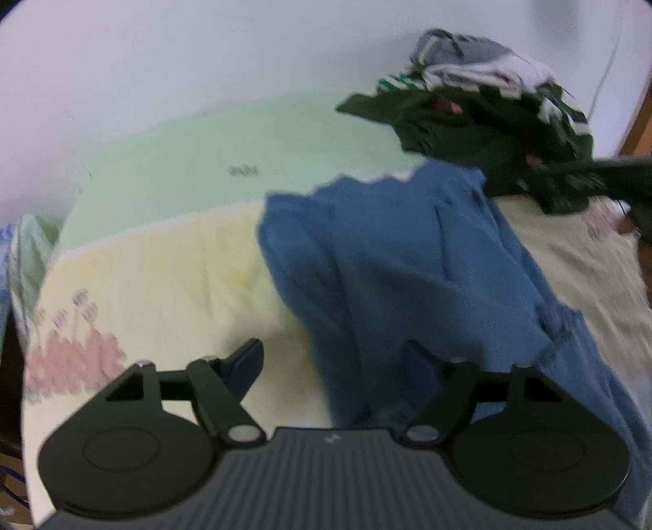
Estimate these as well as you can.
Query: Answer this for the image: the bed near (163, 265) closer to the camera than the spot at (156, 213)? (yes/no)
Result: yes
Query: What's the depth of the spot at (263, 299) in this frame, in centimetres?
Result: Approximately 20.6 cm.
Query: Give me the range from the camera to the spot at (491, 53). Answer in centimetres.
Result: I'd say 29.0 cm.
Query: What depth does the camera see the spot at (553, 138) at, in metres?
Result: Around 0.265 m.
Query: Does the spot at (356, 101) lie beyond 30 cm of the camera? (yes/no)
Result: yes
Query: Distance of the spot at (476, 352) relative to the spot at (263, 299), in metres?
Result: My estimate is 0.141 m.
